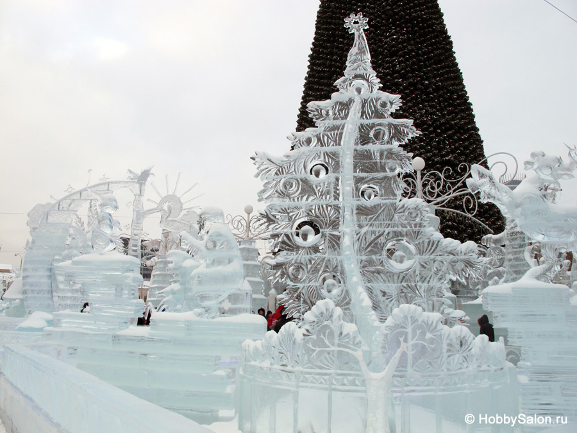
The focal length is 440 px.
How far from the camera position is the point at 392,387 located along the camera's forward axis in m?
3.03

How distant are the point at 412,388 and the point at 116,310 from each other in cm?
352

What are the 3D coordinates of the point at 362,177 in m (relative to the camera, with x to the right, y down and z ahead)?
(0.72, -0.38, 4.30)

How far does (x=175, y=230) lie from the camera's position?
24.2 feet

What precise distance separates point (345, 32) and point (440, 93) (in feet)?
11.8

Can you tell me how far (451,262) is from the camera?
424cm

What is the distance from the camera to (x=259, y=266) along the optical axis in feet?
41.3

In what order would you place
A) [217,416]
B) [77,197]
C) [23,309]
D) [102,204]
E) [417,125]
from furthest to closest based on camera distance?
1. [417,125]
2. [23,309]
3. [77,197]
4. [102,204]
5. [217,416]

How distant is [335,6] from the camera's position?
13.7m

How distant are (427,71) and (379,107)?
29.5 feet

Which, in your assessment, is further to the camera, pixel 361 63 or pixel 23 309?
pixel 23 309

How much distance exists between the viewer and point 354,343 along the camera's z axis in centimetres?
319

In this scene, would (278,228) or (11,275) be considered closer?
(278,228)

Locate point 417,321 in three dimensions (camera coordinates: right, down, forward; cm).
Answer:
(92, 75, 315)

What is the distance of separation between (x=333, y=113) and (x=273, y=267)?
1.69 meters

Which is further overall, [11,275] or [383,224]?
[11,275]

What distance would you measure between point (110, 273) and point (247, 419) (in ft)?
8.36

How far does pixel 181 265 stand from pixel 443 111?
9.01 meters

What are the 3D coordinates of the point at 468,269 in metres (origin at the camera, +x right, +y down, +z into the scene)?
(1.73, 0.51, 4.25)

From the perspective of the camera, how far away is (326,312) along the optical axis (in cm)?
329

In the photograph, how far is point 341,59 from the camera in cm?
1347

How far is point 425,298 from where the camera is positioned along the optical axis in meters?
4.19

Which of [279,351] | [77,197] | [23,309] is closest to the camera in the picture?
[279,351]
